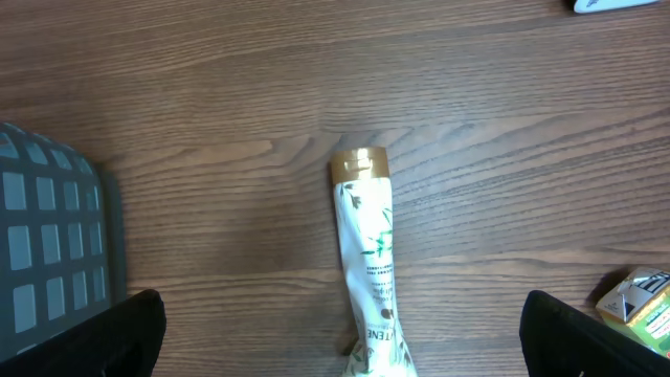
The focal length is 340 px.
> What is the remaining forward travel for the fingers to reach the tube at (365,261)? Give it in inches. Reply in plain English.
The fingertips would draw level with the tube at (365,261) after a forward move of 5.5 inches.
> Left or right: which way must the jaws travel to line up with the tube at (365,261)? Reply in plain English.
Relative to the gripper, the tube at (365,261) is on the right.
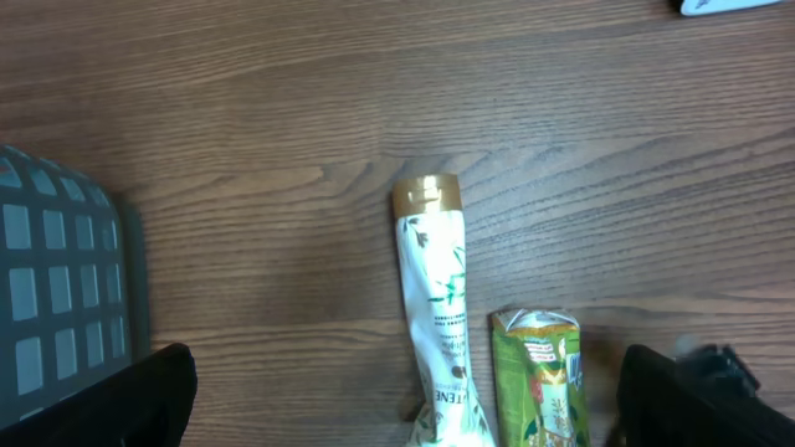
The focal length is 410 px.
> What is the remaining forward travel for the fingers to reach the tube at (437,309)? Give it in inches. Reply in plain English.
The fingertips would draw level with the tube at (437,309) after a forward move of 5.5 inches.
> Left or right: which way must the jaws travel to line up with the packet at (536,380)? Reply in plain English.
Relative to the gripper, the packet at (536,380) is on the right.
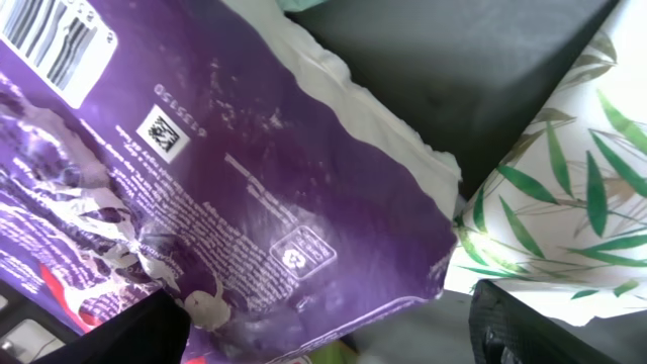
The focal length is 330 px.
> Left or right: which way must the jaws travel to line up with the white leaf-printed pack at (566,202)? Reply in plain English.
Relative to the gripper, the white leaf-printed pack at (566,202) is on the right.
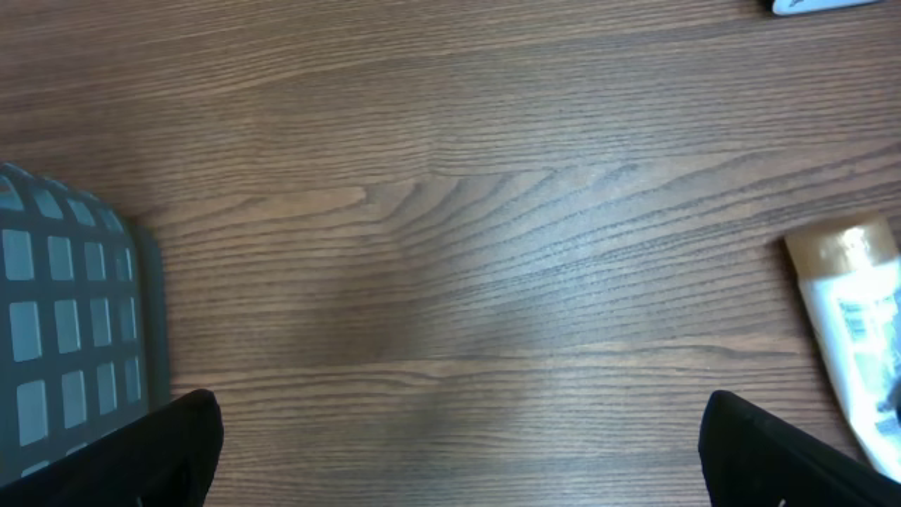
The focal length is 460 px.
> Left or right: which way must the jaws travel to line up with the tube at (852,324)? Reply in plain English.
Relative to the gripper, the tube at (852,324) is on the right.
